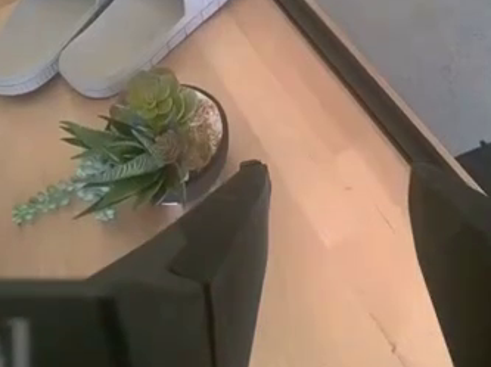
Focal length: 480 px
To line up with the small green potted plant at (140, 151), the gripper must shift left.
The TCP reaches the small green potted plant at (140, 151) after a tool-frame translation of 0.118 m left, 0.085 m down and 0.211 m forward.
